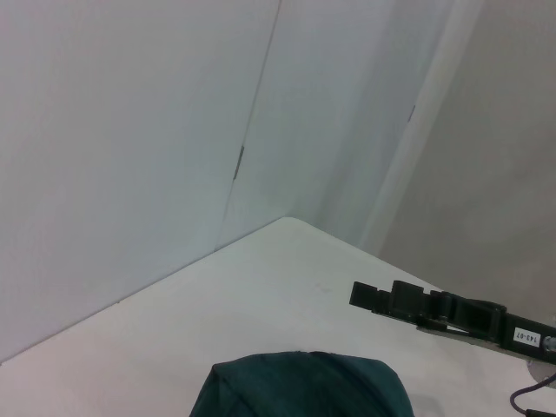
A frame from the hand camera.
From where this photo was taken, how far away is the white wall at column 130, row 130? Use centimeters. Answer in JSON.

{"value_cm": 43.5}

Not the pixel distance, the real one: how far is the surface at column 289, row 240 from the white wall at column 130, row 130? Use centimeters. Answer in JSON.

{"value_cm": 39.3}

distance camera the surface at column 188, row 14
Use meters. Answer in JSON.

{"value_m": 0.426}

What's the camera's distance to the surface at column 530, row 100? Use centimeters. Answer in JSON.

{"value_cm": 133.1}

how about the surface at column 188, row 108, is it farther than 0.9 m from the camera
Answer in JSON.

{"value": false}

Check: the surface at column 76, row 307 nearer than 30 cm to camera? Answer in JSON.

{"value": false}

